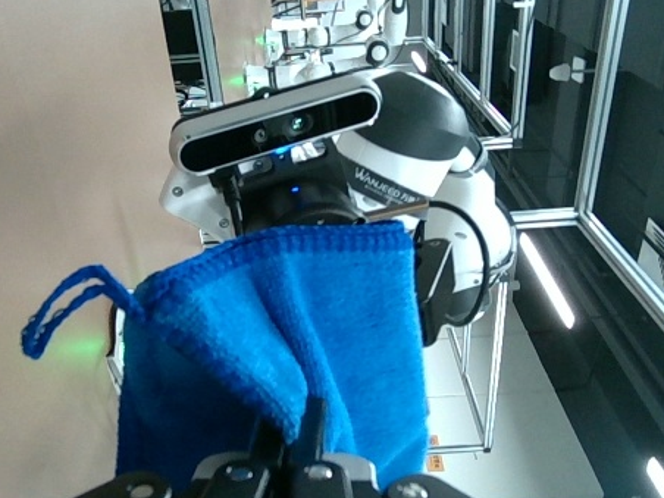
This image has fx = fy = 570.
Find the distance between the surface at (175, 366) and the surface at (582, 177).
1711 millimeters
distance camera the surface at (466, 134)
360 millimeters
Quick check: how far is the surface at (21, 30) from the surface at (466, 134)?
712 millimeters
